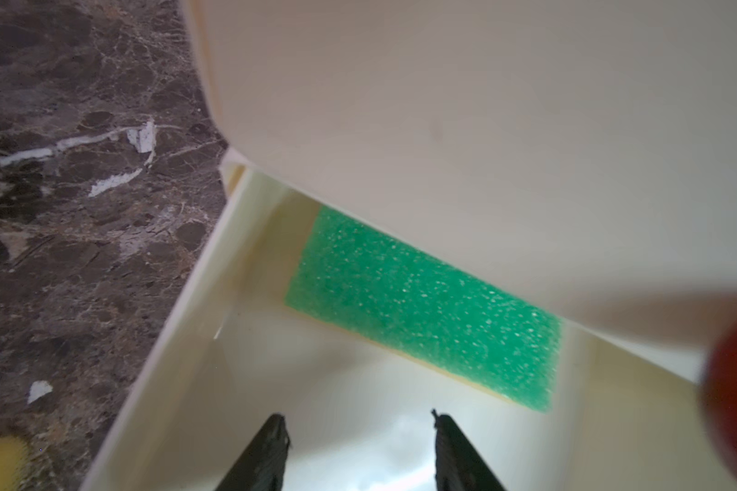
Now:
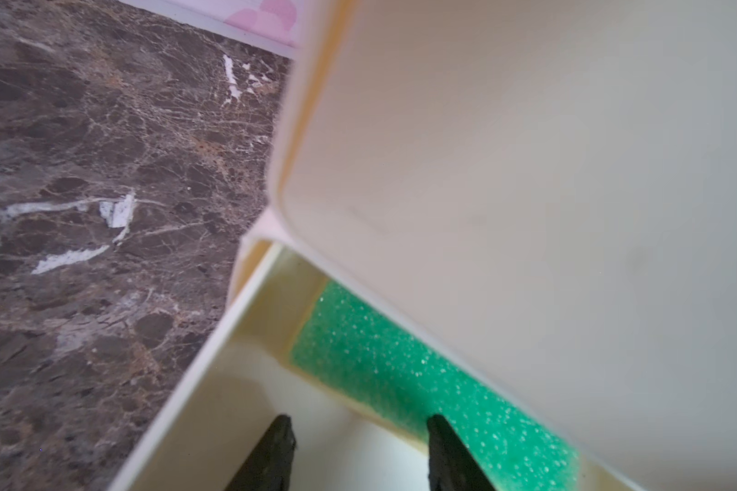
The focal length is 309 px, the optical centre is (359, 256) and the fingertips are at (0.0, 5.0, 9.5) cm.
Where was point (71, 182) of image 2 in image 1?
[99, 116]
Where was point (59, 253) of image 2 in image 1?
[104, 178]
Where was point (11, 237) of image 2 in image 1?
[66, 168]
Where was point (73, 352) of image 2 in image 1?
[133, 255]
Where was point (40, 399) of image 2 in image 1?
[118, 290]
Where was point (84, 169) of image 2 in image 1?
[108, 102]
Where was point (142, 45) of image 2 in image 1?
out of view
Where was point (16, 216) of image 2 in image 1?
[65, 150]
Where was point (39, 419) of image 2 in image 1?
[121, 304]
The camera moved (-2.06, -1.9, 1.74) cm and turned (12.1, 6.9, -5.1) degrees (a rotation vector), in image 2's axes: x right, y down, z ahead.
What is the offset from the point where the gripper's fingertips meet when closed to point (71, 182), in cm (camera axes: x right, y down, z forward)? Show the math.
In image 1: (99, 116)
Lens distortion: small, but non-square pixels can throw off triangulation
Depth by eye ≈ 16.8 cm
Right of the camera ≈ -15.7 cm
Down from the camera ≈ -3.8 cm
Offset = (right, down, depth) - fingertips = (-15.7, -3.8, 16.8) - (0.0, 5.0, 9.5) = (-15.7, -8.8, 7.3) cm
Between the fingers? no
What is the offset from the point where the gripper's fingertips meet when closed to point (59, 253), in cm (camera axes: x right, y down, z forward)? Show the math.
In image 1: (104, 178)
Lens distortion: small, but non-square pixels can throw off triangulation
Depth by eye ≈ 15.5 cm
Right of the camera = (x - centre x) · depth / focal length = (59 - 359) · 15.5 / 309 = -15.0 cm
Down from the camera = (y - centre y) · depth / focal length = (253 - 256) · 15.5 / 309 = -0.2 cm
Offset = (right, down, depth) - fingertips = (-15.0, -0.2, 15.5) - (0.0, 5.0, 9.5) = (-15.0, -5.2, 6.0) cm
Between the fingers? no
